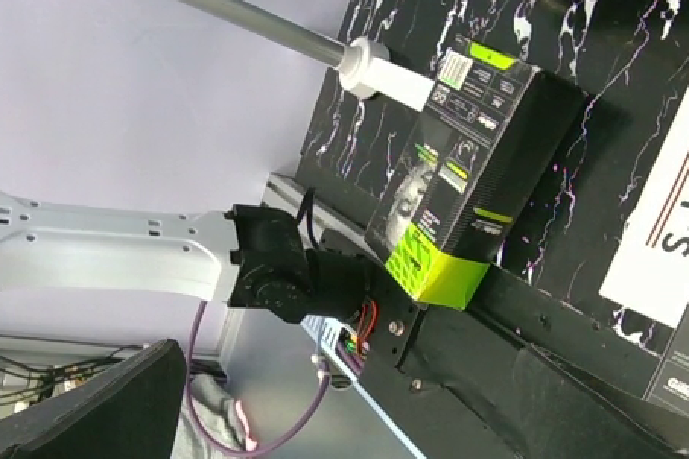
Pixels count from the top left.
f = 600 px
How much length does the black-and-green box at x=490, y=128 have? ~17.8 cm
